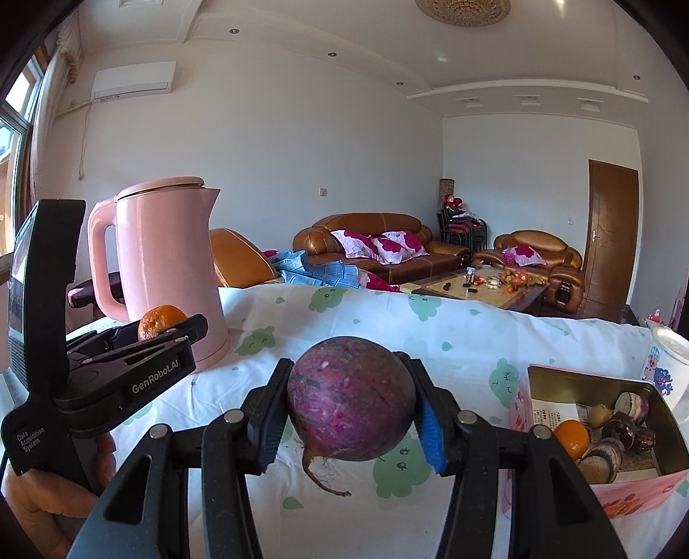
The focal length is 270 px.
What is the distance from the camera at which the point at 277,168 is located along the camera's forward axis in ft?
8.145

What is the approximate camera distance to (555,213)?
2.956 meters

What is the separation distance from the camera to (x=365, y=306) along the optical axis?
0.349 meters

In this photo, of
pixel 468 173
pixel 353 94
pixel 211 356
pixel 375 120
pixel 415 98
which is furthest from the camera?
pixel 468 173

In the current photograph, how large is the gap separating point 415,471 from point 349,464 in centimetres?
5.1

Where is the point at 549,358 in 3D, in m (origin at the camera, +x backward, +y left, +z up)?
(-0.243, -0.250, -0.091)

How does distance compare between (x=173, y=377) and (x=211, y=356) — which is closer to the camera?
(x=173, y=377)

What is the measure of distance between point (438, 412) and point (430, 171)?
458.7cm

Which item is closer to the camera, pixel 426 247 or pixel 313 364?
pixel 313 364

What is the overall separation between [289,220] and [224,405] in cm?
261.8

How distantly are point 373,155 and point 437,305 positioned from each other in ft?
11.071

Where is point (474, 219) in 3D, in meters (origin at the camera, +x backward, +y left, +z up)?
(-3.743, -2.028, 0.971)

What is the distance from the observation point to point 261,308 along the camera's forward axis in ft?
1.239

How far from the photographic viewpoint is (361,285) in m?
1.529

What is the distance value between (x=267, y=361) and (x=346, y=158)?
3.111 meters

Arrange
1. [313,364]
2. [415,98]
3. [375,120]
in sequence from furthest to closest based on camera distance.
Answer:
[415,98]
[375,120]
[313,364]

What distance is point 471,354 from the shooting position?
283 millimetres

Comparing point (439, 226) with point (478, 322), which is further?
point (439, 226)

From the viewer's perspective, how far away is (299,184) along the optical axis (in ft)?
8.779

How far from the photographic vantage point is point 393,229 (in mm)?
3220

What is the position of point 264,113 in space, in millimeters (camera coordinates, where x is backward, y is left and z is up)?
(-2232, 809, 1695)

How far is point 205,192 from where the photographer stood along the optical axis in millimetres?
269

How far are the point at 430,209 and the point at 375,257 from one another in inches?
89.48
